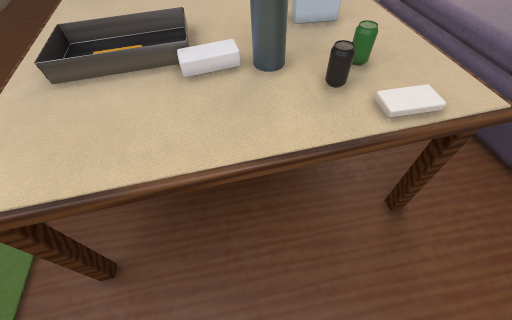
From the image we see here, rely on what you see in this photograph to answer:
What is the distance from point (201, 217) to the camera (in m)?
1.301

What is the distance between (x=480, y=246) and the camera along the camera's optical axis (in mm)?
1153

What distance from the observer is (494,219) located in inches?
48.37

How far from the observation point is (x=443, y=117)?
0.663 m

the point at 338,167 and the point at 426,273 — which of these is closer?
the point at 426,273

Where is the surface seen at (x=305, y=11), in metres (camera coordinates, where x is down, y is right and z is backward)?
(-0.595, 0.198, -0.984)

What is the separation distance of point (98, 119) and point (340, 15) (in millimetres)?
1021

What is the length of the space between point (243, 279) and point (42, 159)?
2.868ft

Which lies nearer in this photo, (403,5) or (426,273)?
(426,273)

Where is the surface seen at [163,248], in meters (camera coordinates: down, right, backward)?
(0.436, -0.456, -1.210)

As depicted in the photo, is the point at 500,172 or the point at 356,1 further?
the point at 500,172

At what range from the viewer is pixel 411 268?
110.9cm

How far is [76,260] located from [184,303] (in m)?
0.460

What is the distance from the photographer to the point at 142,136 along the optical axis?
2.189 feet

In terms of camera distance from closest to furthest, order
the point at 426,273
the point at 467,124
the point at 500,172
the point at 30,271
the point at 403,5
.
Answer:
the point at 467,124, the point at 426,273, the point at 30,271, the point at 500,172, the point at 403,5

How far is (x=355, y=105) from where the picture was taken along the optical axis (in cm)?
70.6

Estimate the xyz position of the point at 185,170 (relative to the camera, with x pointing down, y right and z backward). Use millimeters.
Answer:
(25, -170, -592)

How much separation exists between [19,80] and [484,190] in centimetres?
215.7

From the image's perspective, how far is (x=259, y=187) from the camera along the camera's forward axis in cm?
139.8

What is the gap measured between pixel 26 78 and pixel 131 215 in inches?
29.86

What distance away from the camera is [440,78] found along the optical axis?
2.509 feet

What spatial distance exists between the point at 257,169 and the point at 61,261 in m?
0.826

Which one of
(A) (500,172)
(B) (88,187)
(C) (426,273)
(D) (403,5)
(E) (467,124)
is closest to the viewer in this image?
(B) (88,187)
